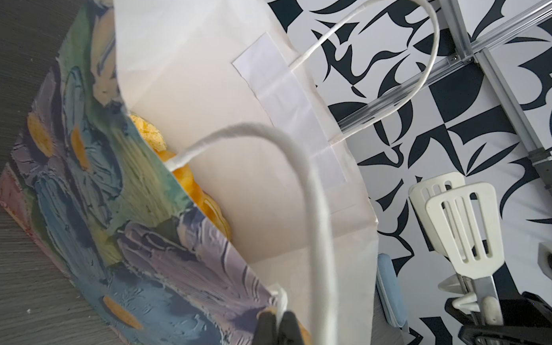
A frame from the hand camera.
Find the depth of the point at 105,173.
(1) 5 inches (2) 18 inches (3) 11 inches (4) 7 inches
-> 1
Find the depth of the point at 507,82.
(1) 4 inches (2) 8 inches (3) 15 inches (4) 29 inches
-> 4
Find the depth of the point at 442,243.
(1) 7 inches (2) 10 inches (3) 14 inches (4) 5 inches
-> 2
